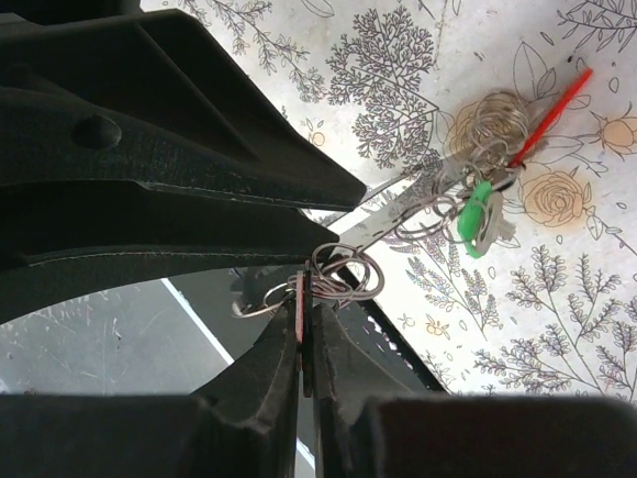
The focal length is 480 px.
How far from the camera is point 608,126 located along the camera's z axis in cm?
20.9

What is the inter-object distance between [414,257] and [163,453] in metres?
0.247

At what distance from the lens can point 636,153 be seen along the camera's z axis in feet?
0.682

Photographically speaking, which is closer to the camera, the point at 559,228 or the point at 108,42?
the point at 108,42

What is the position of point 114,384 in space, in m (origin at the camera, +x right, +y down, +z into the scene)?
(-0.191, 0.136, 0.437)

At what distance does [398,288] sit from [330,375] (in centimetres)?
19.9

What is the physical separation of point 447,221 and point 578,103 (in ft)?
0.262

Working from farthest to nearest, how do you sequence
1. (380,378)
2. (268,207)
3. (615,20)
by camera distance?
(615,20) → (268,207) → (380,378)

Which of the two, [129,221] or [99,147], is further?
[129,221]

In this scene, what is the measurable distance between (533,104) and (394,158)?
0.070 m

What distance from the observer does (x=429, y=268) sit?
0.267 m

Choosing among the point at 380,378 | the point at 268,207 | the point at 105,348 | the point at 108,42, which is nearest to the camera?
the point at 380,378

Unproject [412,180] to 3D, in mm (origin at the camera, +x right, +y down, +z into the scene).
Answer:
(50, -31, 254)

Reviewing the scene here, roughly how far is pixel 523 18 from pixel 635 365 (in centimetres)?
17.6

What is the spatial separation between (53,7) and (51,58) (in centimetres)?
3.3

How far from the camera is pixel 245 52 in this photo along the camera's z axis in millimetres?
270

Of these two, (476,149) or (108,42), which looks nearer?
(108,42)

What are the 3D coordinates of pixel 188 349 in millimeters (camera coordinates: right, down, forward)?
(-104, 89, 375)

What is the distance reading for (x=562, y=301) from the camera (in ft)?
0.794

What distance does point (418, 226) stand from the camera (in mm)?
261

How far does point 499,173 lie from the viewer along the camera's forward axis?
0.747 feet

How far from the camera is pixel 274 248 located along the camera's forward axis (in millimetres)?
148

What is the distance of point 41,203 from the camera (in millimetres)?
124
